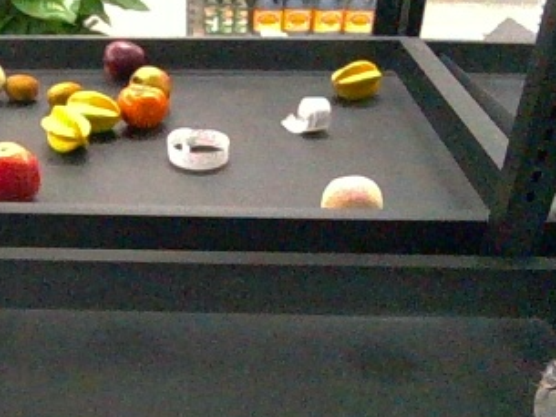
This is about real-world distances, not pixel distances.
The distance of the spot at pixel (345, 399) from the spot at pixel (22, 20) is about 176.8 cm.
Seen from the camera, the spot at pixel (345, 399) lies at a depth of 72.5 cm.
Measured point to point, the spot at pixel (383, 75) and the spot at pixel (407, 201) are 50.3 cm apart.
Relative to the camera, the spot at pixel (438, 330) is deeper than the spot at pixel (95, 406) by 14.3 cm.
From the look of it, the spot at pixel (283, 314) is 82.9 cm from the camera.
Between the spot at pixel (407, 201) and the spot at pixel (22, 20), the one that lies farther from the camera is the spot at pixel (22, 20).
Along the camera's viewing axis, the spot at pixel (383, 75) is 150.3 cm out.
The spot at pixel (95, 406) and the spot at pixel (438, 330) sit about 38.0 cm from each other.
